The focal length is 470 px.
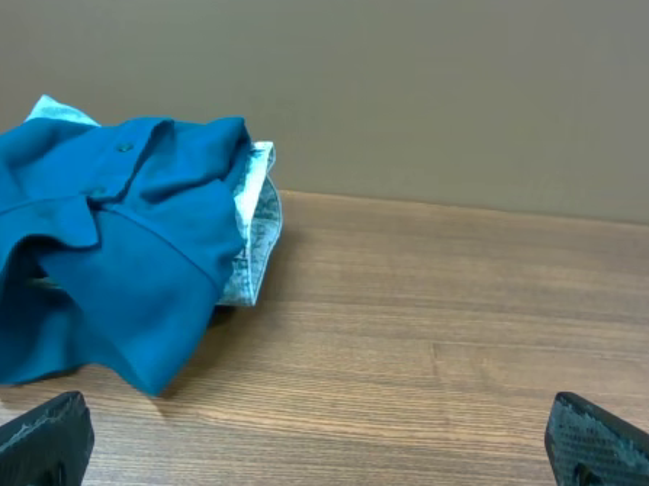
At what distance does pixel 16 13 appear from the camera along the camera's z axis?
531 mm

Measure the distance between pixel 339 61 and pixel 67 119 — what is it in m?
0.29

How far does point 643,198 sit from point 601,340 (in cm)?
31.1

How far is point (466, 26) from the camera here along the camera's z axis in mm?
515

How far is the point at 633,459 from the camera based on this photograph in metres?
0.07

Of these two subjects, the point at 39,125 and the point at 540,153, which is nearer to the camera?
the point at 39,125

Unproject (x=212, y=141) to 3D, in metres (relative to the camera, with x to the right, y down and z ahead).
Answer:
(-0.099, -0.090, 0.417)

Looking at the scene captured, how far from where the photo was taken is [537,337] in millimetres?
397

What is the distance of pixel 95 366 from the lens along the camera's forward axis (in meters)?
0.33

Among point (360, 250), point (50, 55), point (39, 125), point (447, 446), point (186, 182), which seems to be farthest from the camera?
point (50, 55)

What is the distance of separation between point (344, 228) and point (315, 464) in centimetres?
30.7

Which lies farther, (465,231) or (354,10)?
(465,231)

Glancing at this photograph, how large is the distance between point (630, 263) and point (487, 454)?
354 mm

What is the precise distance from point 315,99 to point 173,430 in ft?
1.34

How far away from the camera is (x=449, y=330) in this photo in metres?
0.40

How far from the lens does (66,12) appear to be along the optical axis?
52.8 cm

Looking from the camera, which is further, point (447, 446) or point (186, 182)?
point (186, 182)

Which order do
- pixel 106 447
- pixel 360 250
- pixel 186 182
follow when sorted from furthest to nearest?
1. pixel 360 250
2. pixel 186 182
3. pixel 106 447

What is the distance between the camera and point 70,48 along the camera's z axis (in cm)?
54.9

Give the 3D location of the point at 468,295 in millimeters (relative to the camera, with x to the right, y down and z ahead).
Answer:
(135, 49, 444)

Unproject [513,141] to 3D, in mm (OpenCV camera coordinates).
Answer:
(232, -125, 581)

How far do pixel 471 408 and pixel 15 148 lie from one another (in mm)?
389

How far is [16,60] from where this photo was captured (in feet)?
1.83
